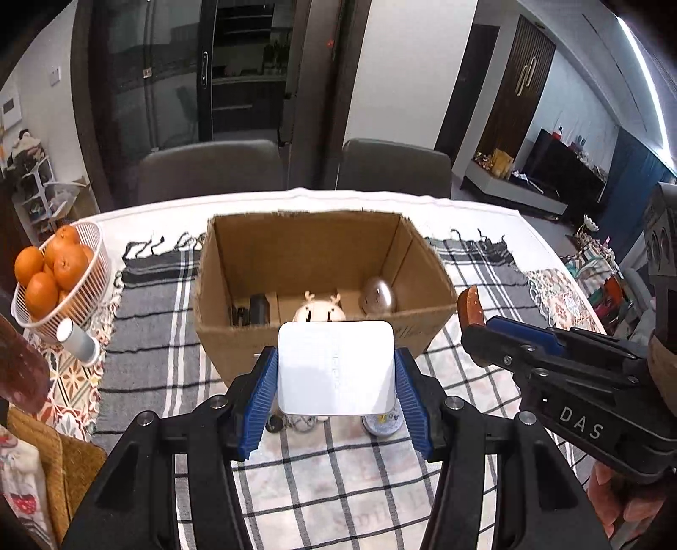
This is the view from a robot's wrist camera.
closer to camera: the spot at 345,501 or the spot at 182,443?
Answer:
Should be the spot at 182,443.
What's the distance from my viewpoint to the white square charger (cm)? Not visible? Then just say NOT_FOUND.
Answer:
Estimated at 11.4 cm.
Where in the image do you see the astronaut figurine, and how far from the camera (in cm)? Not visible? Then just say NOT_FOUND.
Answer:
NOT_FOUND
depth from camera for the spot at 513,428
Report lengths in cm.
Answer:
About 6.2 cm from the camera.
